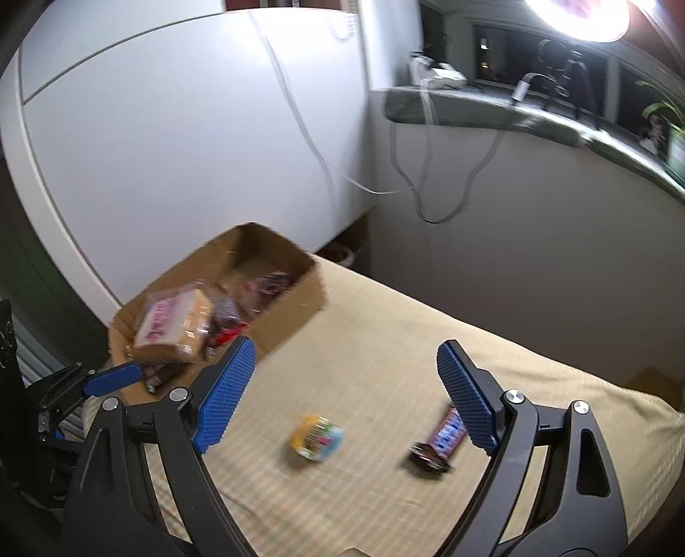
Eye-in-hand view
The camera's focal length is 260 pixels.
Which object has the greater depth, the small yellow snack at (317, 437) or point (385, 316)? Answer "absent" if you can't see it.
point (385, 316)
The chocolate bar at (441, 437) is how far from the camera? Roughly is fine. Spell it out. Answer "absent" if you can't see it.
seventeen centimetres
